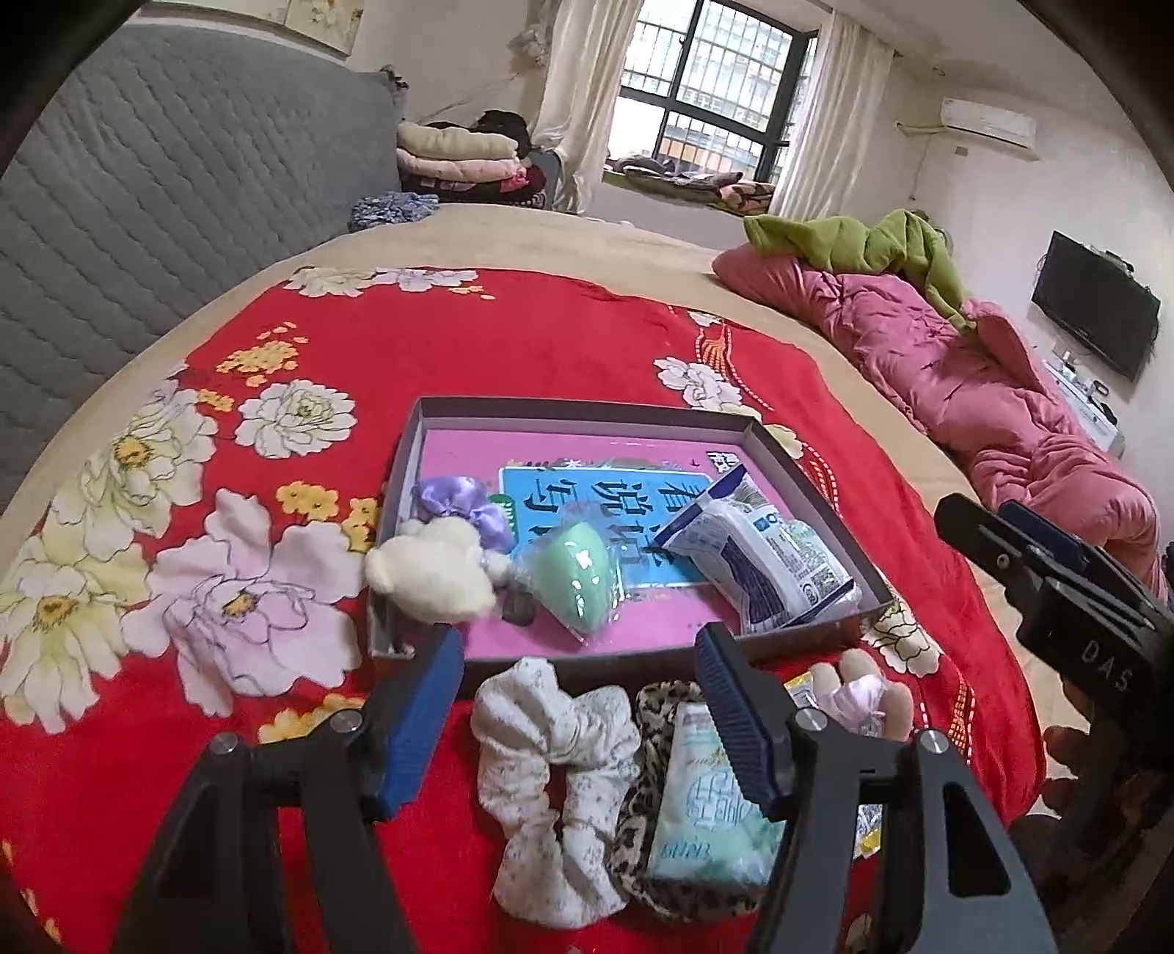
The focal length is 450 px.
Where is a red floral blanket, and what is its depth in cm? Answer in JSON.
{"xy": [242, 538], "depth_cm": 22.3}
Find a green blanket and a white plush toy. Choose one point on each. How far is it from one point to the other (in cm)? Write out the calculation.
Green blanket: at (907, 246), depth ~ 77.2 cm
White plush toy: at (434, 568), depth ~ 19.2 cm
Difference in the image plane ~ 113.9 cm
Depth difference = 77.2 - 19.2 = 58.0 cm
Total distance = sqrt(difference in the image plane**2 + depth difference**2) = sqrt(113.9**2 + 58.0**2) = 127.8 cm
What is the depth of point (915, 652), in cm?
24.0
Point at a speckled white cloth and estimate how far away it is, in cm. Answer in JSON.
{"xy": [527, 726], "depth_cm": 15.8}
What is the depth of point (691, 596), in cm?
25.9
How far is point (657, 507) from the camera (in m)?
0.317
